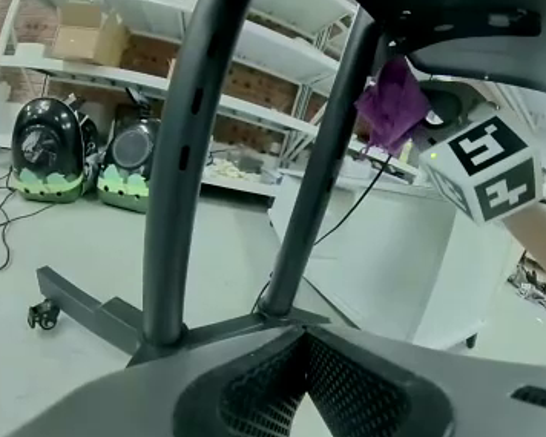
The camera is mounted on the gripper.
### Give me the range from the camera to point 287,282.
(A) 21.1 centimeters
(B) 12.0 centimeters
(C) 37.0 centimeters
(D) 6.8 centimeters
C

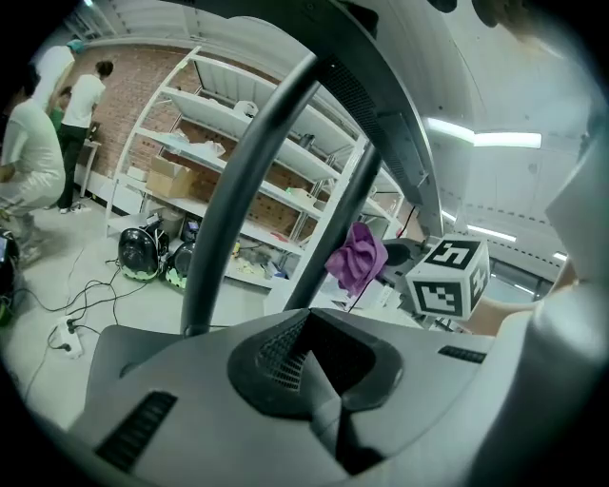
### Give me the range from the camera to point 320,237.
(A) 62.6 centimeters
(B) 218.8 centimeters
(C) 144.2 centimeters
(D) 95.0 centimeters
C

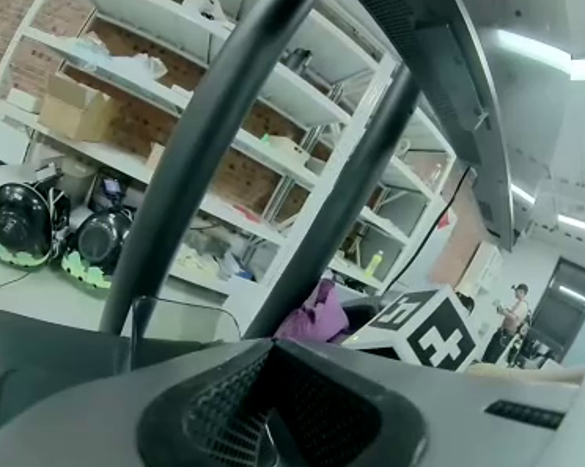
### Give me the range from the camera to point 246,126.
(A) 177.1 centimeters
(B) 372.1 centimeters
A

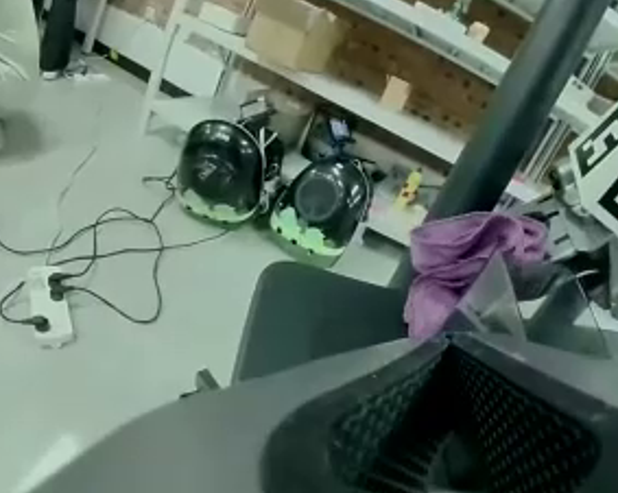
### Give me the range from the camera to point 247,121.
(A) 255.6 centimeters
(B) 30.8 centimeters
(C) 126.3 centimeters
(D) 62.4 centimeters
C

